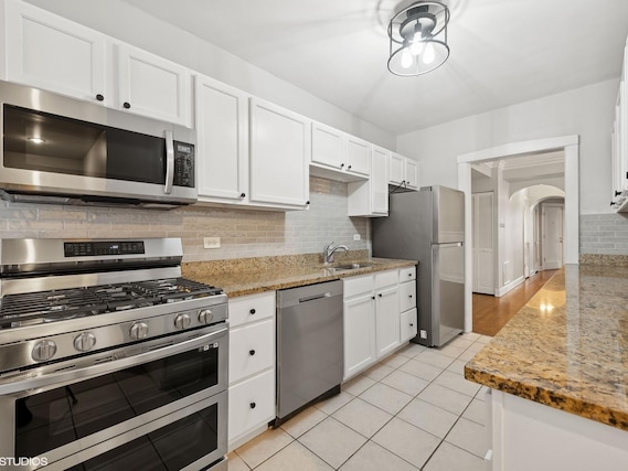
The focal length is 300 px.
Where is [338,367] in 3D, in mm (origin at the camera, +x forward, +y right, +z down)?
(2238, 183, 999)

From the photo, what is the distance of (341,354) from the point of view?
227 centimetres

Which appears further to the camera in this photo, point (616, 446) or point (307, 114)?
point (307, 114)

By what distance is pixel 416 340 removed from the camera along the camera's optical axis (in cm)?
329

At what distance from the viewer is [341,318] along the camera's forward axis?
226cm

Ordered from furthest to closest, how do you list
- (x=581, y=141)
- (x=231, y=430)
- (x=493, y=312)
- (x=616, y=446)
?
(x=493, y=312)
(x=581, y=141)
(x=231, y=430)
(x=616, y=446)

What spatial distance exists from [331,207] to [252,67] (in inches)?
59.5

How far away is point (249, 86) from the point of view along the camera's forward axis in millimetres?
2547

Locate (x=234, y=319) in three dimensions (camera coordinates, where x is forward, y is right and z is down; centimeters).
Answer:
(163, -44, 46)

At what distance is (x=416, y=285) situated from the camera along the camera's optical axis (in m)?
3.25

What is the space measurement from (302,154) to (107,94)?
1.35 metres

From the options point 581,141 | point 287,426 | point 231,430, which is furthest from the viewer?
point 581,141

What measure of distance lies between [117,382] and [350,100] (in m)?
3.10

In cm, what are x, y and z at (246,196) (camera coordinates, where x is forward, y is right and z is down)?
(207, -47, -27)

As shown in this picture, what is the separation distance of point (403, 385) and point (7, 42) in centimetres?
314

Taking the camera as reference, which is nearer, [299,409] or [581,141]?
[299,409]

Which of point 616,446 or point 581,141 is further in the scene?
point 581,141

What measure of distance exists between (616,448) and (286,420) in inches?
72.0

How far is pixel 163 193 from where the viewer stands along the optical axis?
5.34ft

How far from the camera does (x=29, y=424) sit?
1.03 m

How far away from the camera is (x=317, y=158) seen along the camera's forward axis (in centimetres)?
258

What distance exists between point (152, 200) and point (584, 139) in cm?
384

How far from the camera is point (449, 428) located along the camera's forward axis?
1910 millimetres
